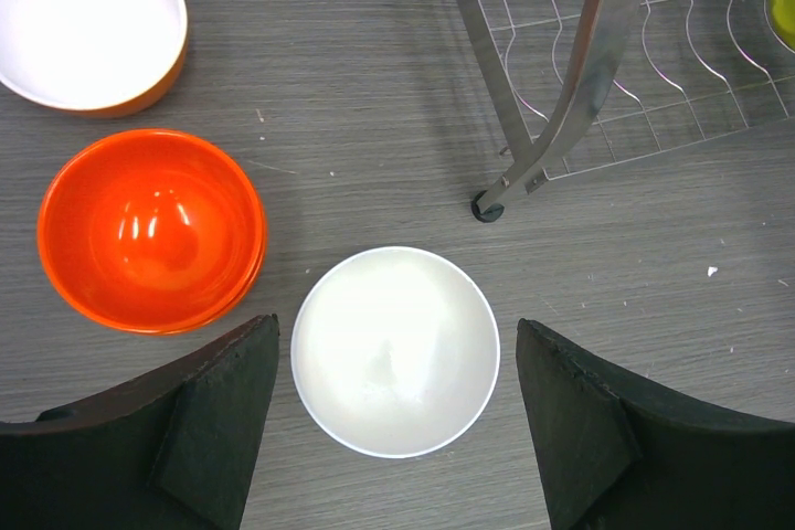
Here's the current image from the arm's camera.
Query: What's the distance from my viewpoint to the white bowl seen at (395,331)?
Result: about 12.3 inches
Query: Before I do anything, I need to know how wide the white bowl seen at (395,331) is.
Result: about 4.6 inches
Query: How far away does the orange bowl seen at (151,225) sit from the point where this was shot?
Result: about 10.9 inches
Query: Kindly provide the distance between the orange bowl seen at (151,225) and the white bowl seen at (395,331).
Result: about 6.3 inches
